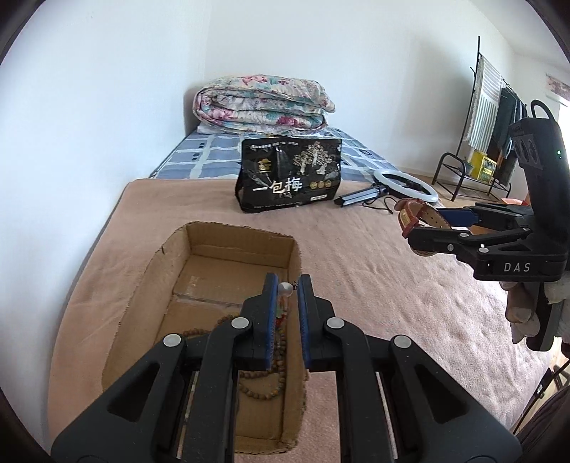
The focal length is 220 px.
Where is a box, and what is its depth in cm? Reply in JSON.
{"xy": [200, 277], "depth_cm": 28.8}
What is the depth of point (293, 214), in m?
0.47
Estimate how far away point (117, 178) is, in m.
0.40
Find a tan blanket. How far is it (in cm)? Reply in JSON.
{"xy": [359, 261], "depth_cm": 36.5}
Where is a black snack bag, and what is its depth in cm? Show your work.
Pixel: (284, 171)
Opposite edges: (288, 136), (288, 206)
Size in pixels = 206 - 136 = 70 px
Real size ≈ 15.0 cm
Depth = focal length * real size / size in pixels = 220 * 15.0 / 70 = 47.1 cm
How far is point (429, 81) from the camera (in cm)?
140.2
